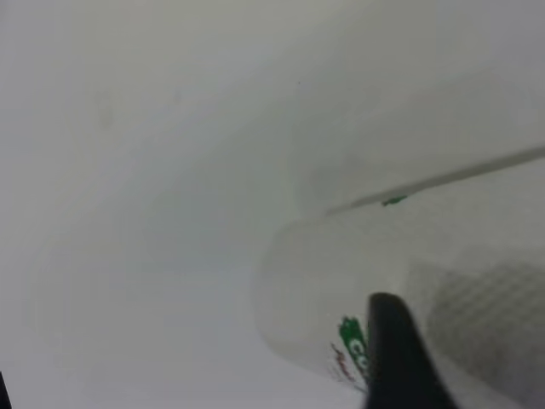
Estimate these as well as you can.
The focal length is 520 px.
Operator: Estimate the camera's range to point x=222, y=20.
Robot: Maybe 279 mm.
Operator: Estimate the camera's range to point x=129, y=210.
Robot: Maybe 365 mm.
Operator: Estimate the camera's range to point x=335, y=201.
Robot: Maybe 252 mm.
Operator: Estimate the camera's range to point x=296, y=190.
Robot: Maybe 267 mm.
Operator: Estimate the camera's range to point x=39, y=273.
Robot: Maybe 472 mm.
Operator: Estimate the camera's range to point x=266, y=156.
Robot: Maybe 276 mm.
